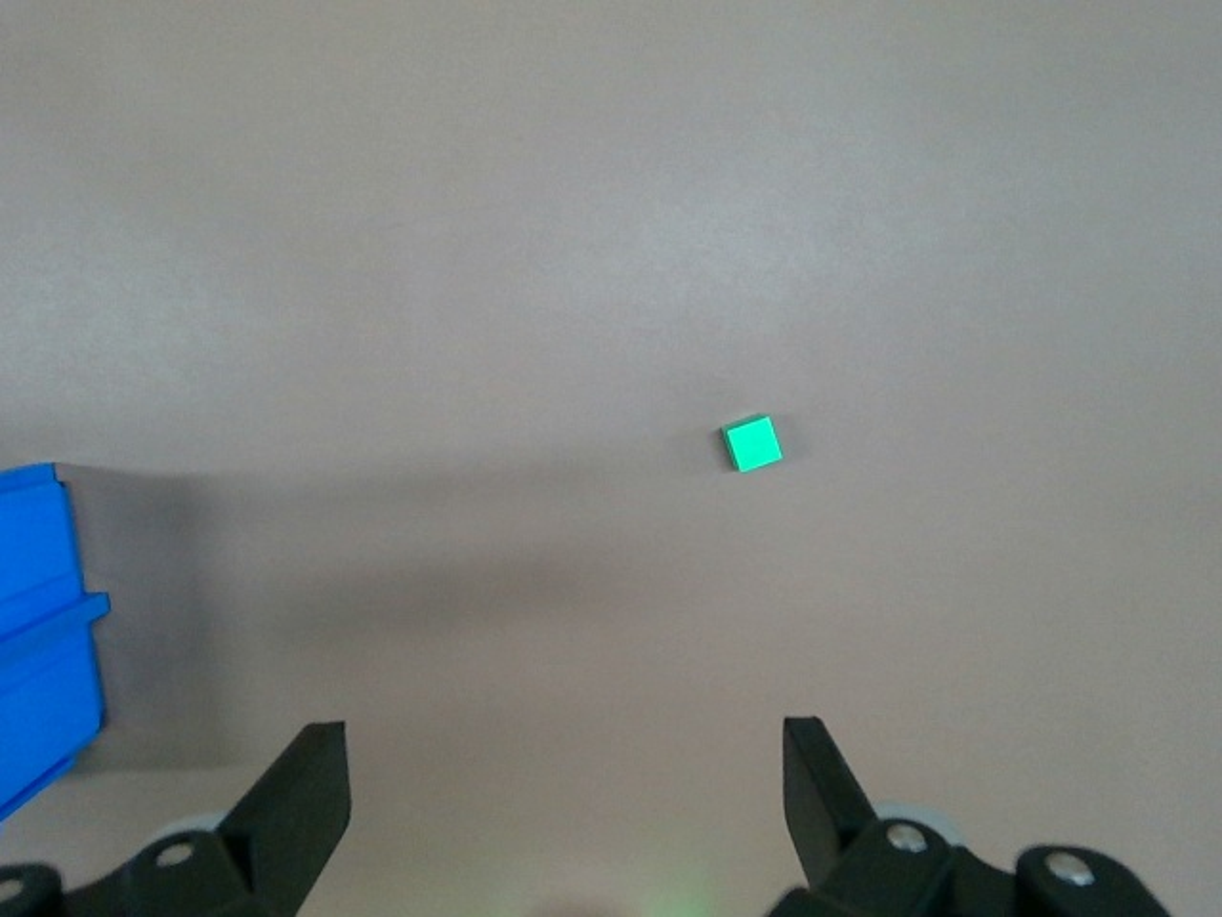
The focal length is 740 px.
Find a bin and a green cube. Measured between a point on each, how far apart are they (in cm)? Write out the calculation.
Bin: pixel (37, 667), depth ≈ 56.6 cm
Green cube: pixel (753, 442), depth ≈ 58.4 cm
Offset in the image plane ≈ 58.3 cm
Depth offset = 58.4 - 56.6 = 1.8 cm
Total distance = √(offset in the image plane² + depth offset²) = √(58.3² + 1.8²) = 58.3 cm
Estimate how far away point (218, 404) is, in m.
0.611
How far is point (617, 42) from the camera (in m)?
0.567
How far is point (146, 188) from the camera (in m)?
0.582
